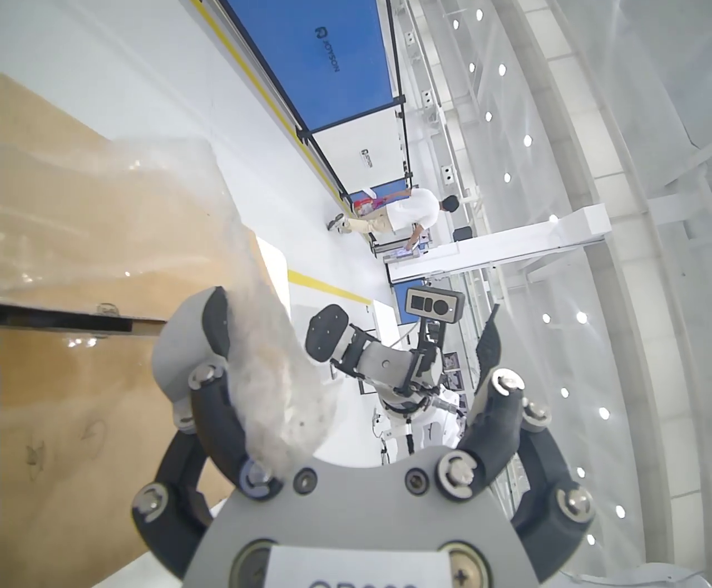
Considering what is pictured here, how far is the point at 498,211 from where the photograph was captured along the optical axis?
6.24 m

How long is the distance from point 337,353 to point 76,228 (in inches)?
8.52

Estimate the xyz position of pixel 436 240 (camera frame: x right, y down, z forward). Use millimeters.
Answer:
(1745, -1270, 6327)

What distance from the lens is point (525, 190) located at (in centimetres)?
561.2

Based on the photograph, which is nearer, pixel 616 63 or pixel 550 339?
pixel 616 63

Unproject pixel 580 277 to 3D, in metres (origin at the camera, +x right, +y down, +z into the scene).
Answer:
(4.259, -0.324, 5.058)

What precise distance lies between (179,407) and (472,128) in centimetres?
783.1

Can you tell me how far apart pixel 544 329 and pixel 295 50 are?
6920mm

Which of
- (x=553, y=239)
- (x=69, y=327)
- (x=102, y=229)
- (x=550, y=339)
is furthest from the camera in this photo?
(x=550, y=339)

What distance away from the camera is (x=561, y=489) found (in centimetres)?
6.1

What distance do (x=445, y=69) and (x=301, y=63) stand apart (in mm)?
5851

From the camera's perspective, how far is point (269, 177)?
1.97 m

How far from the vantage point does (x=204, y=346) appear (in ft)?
0.28

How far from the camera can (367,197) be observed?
4158mm

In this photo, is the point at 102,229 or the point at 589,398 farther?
the point at 589,398

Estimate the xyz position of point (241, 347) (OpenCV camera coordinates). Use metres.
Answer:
(-0.044, 0.019, 0.095)

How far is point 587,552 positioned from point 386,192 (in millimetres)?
8964

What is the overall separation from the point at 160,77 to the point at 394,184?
3.14 metres

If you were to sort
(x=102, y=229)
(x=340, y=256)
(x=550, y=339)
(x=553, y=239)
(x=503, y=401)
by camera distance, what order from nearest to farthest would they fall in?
1. (x=503, y=401)
2. (x=102, y=229)
3. (x=340, y=256)
4. (x=553, y=239)
5. (x=550, y=339)

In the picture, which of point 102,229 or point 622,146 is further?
point 622,146

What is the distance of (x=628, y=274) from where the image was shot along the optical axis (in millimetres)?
4214

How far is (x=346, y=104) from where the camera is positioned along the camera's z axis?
8.104 feet

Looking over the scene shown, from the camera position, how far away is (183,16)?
1.30m
